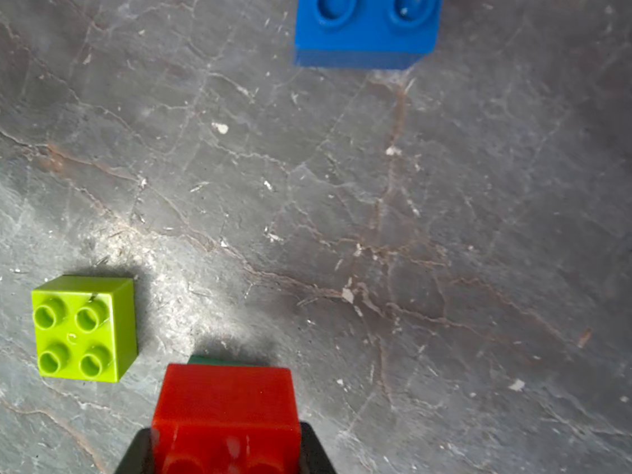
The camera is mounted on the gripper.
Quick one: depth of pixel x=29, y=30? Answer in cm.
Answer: 11.8 cm.
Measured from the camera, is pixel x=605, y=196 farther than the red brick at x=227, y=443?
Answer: Yep.
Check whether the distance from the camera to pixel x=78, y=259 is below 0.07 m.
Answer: Nope.
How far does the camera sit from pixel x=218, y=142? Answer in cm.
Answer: 13.0 cm.
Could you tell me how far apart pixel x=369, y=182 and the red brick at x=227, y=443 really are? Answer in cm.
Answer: 9.0 cm.
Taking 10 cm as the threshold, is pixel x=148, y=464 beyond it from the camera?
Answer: Nope.
